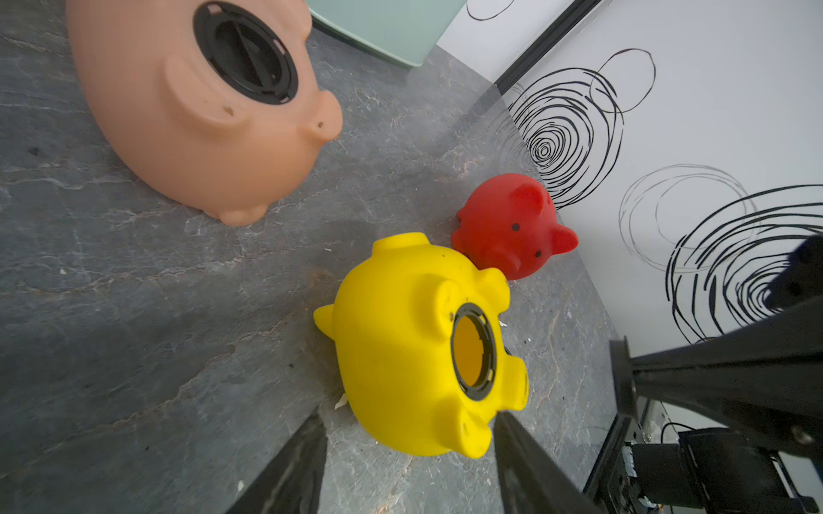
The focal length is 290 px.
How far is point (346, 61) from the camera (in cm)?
35.0
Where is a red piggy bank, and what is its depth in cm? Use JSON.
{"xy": [507, 227], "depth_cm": 28.4}
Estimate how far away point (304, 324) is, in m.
0.20
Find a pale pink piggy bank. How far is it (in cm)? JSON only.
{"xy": [177, 124], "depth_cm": 11.1}
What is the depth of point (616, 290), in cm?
64.7
